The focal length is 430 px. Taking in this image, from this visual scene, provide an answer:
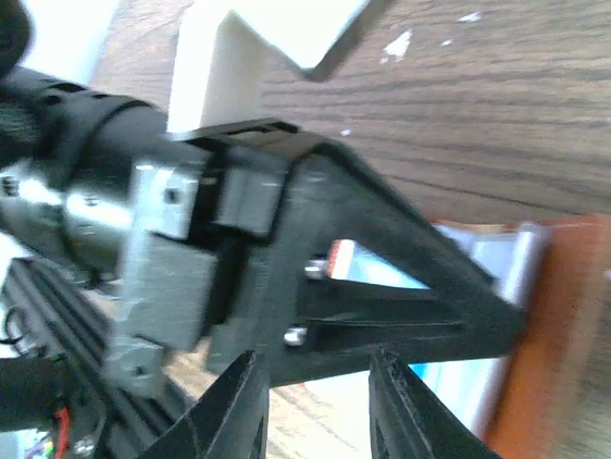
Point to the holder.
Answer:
[559, 321]

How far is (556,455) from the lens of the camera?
15.6 centimetres

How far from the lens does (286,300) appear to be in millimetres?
113

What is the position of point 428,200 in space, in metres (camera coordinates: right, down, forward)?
(0.062, -0.015, 0.213)

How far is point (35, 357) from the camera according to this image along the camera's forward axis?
39.6 cm

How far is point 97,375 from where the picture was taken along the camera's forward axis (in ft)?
1.246

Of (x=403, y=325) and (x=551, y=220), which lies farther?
(x=551, y=220)

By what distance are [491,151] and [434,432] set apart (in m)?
0.167

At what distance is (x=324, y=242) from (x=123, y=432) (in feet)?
1.042

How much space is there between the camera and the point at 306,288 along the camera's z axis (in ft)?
0.380

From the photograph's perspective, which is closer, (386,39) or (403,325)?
(403,325)

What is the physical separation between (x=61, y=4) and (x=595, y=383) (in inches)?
28.84

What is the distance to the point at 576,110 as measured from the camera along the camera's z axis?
0.177 metres

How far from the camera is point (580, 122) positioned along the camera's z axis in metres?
0.175

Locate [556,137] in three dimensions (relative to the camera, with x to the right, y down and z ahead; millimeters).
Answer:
(109, -40, 180)

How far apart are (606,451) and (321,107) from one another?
0.226 metres

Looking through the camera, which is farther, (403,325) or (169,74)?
(169,74)

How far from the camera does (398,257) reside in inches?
4.45
